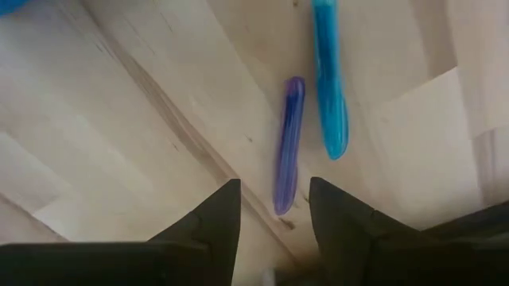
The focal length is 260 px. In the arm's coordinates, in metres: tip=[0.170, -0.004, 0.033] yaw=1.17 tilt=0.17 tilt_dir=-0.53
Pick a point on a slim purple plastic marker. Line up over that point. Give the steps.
Slim purple plastic marker: pixel (296, 87)
Spot straight below the gripper: (271, 134)
Gap right in the image ≈ 0.012 m
Gap up in the image ≈ 0.029 m
Image right, in the arm's axes = (cos(yaw), sin(yaw)) = (cos(1.17), sin(1.17)) = (0.390, 0.921)
Image up, in the arm's axes = (-sin(yaw), cos(yaw)) = (-0.921, 0.390)
Move = gap right * image right + gap up * image up = 0.012 * (0.390, 0.921) + 0.029 * (-0.921, 0.390) = (-0.022, 0.022) m
New position = tip + move = (0.170, -0.004) + (-0.022, 0.022) = (0.148, 0.018) m
Length of the move = sqrt((-0.022)^2 + 0.022^2) = 0.031 m
Already lined up (within 0.02 m)? 0.031 >= 0.02, so no
